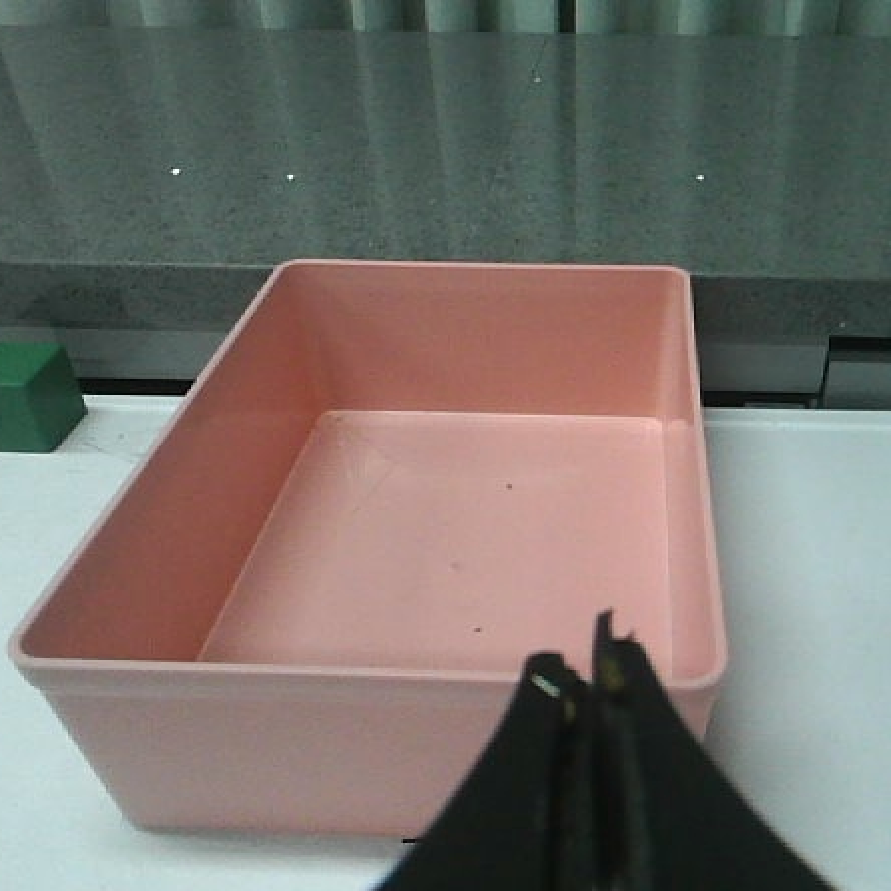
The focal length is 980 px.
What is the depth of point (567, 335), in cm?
58.9
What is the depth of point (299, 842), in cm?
38.4
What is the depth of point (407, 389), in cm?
61.8
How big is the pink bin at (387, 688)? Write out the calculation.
Real size ≈ 23.8 cm
Edges: (82, 545), (716, 557)
Size in the image = √((716 − 82)² + (557 − 545)²) = 634 px
